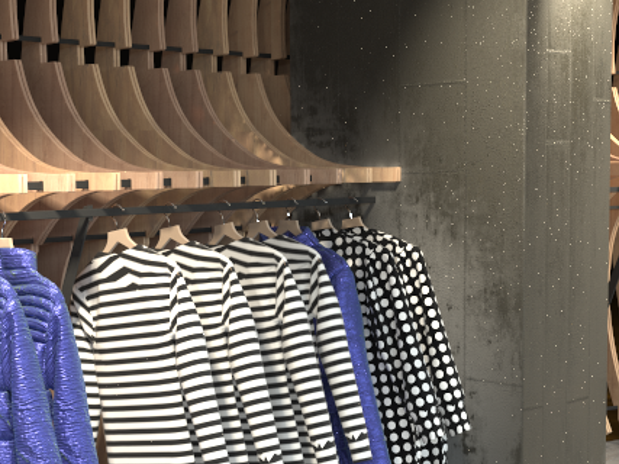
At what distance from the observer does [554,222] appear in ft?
16.2

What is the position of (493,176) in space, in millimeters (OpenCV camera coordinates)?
(671, -203, 4856)

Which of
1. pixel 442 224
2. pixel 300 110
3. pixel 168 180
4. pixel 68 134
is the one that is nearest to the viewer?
pixel 168 180

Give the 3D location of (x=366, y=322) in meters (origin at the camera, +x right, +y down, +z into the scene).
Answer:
(0.21, 0.34, 4.78)

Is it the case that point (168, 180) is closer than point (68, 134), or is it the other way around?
point (168, 180)

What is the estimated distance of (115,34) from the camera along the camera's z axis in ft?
16.5

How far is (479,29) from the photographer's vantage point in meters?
4.87

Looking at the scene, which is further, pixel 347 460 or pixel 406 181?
pixel 406 181

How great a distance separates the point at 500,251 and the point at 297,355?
99 centimetres

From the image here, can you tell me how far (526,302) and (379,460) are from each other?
82 cm

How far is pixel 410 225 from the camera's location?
5106 mm

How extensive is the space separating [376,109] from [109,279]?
4.96 feet

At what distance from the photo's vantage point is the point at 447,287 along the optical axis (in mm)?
5007

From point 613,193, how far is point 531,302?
7.85ft

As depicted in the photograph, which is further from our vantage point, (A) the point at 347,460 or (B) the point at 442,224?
(B) the point at 442,224

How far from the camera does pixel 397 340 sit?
184 inches

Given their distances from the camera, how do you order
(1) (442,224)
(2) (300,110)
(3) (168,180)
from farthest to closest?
(2) (300,110) → (1) (442,224) → (3) (168,180)

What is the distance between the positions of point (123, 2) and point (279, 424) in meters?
1.78

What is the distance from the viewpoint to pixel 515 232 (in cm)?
481

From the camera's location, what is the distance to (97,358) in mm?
4226

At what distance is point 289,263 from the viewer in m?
4.56

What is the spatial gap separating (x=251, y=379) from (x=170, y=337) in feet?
0.97

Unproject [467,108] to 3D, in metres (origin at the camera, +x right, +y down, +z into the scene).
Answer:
(0.58, -0.46, 4.92)
